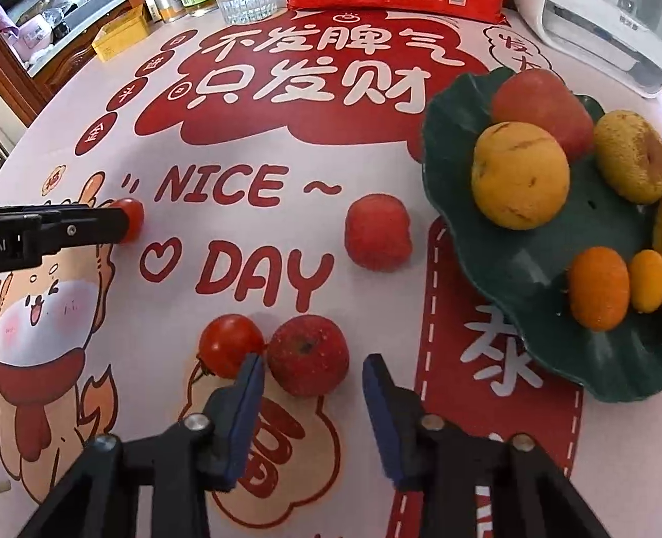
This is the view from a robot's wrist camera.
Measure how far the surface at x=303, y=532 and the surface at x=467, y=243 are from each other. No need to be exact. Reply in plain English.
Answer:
Measured in 3D, the distance from the surface at x=303, y=532 to the surface at x=467, y=243 is 0.15m.
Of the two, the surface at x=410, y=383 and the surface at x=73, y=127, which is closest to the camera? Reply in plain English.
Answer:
Of the two, the surface at x=410, y=383 and the surface at x=73, y=127, the one nearest the camera is the surface at x=410, y=383.
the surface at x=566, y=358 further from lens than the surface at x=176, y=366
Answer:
no
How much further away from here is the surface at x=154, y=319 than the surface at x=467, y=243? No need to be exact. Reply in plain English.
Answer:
The range offset of the surface at x=154, y=319 beyond the surface at x=467, y=243 is 0.02m.
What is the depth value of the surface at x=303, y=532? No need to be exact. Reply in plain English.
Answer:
Relative to the camera, the surface at x=303, y=532 sits at a depth of 0.10m.
